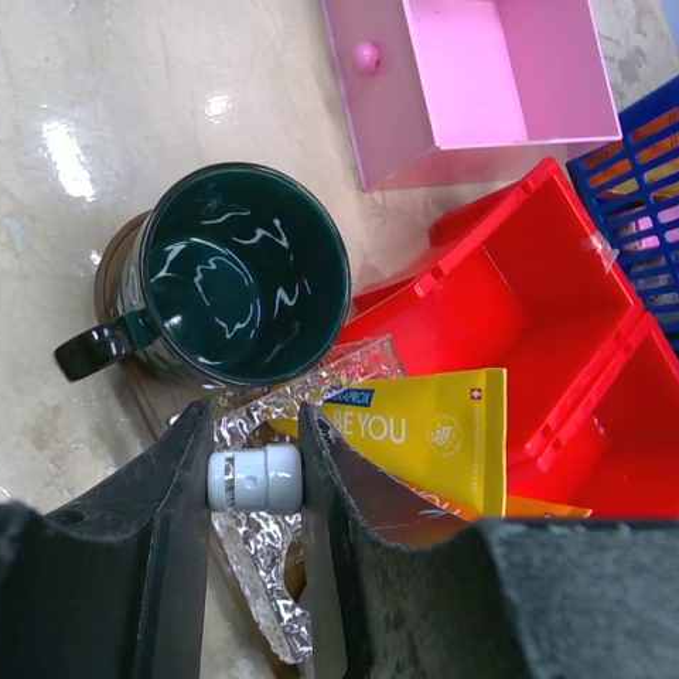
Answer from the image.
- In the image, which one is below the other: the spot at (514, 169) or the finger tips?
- The finger tips appear below the spot at (514, 169) in the image.
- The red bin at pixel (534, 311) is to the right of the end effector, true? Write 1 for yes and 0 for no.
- 1
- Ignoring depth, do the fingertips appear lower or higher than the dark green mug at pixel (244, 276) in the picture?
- In the picture, the fingertips appear lower than the dark green mug at pixel (244, 276).
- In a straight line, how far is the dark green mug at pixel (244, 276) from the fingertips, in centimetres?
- 15.2 centimetres, roughly.
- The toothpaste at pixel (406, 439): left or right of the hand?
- Pretty sure it's right.
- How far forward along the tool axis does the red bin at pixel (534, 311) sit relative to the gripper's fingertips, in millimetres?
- 202 millimetres.
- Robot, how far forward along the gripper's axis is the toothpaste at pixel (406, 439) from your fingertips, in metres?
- About 0.021 metres, forward only.
